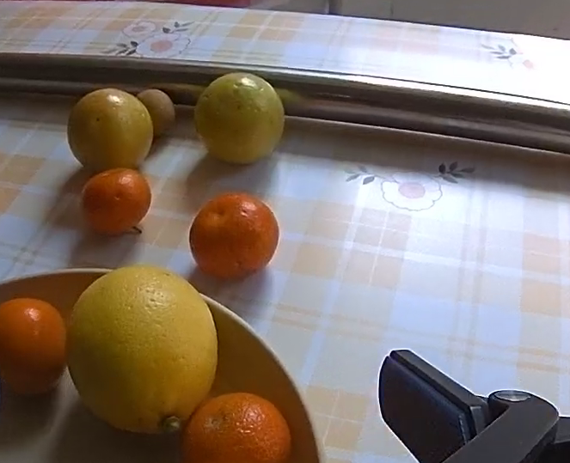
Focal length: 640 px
What is the distance between the camera and the spot at pixel (400, 30) (cm)?
Answer: ~45.4 cm
Can you tell how far the spot at pixel (52, 9) is from the camera (cm)?
Answer: ~52.3 cm
nearer the camera? the spot at pixel (131, 78) or the spot at pixel (385, 275)
Answer: The spot at pixel (385, 275)
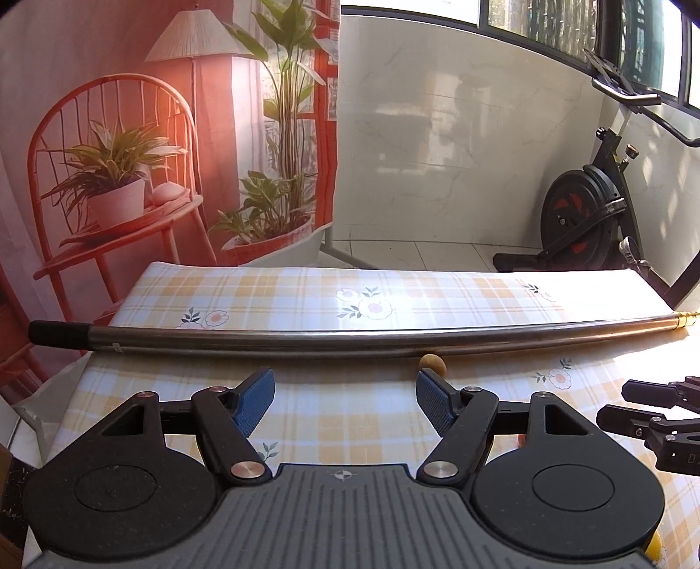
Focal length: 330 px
What is the distance between the camera and the spot at pixel (367, 435) (cm)?
Answer: ~24.8 cm
Can you tell how far the spot at pixel (261, 356) is from the camera (cm)?
Answer: ~29.6 cm
nearer the camera? the spot at pixel (136, 350) or the spot at pixel (409, 301)
Answer: The spot at pixel (136, 350)
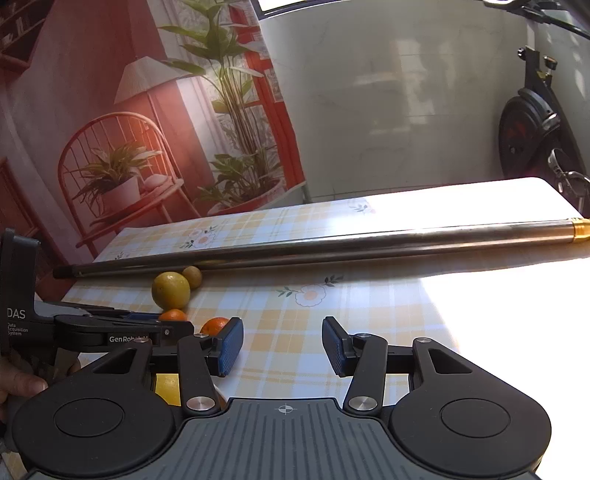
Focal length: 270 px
What is the distance between the camera and the spot at pixel (102, 138) (cm)?
Answer: ~69.4 cm
Can you tell how far the spot at pixel (253, 99) is from the camera (cm)?
Answer: ~91.3 cm
nearer the camera? the spot at pixel (66, 394) or the spot at pixel (84, 222)
Answer: The spot at pixel (66, 394)
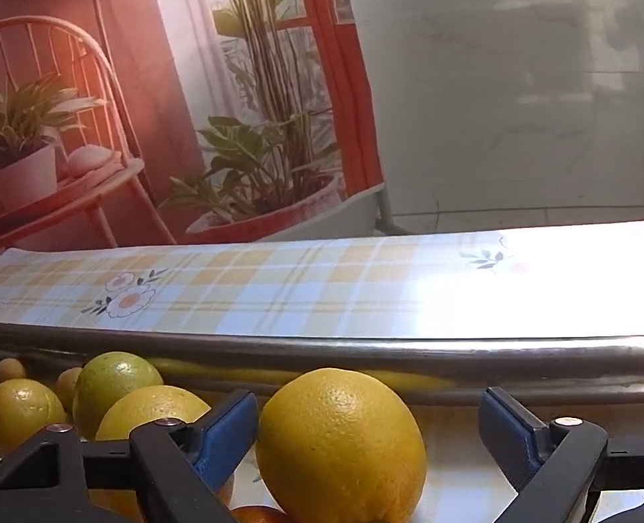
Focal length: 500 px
What is the distance between the camera and the spot at pixel (160, 103) (cm)?
Answer: ~83.9 cm
Can you tell how far the spot at pixel (251, 434) is from the camera (cm)?
Answer: ~12.8 cm
nearer the camera? the spot at pixel (598, 6) or the spot at pixel (252, 456)
Answer: The spot at pixel (252, 456)
